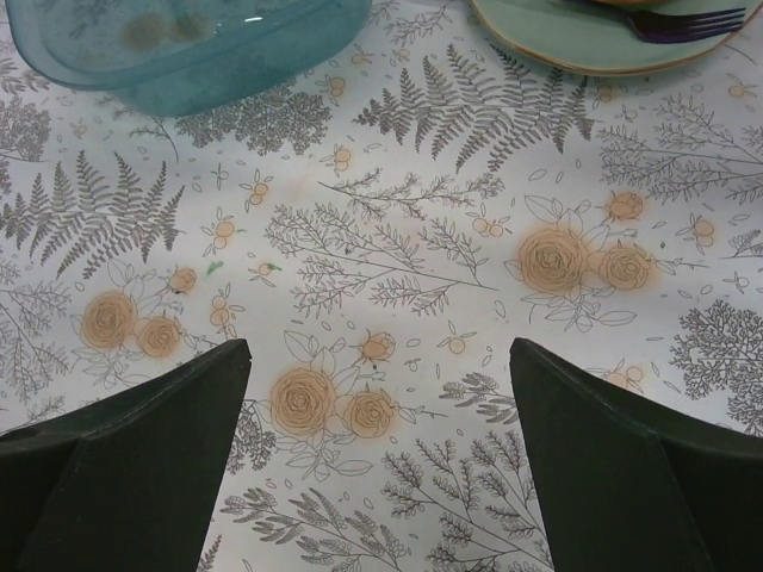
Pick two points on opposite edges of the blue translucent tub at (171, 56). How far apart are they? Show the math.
Physical size ≈ 18.4 cm
Opposite edges: (24, 57), (328, 57)
Size in pixels = 328 - 24 = 304 px
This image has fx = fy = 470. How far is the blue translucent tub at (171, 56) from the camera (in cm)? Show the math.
Depth = focal length * physical size / size in pixels = 470 * 18.4 / 304 = 28.4 cm
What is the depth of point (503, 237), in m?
0.289
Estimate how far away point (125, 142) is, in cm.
35.0
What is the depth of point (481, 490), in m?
0.253
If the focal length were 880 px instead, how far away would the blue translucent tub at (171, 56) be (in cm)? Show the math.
Depth = focal length * physical size / size in pixels = 880 * 18.4 / 304 = 53.3 cm
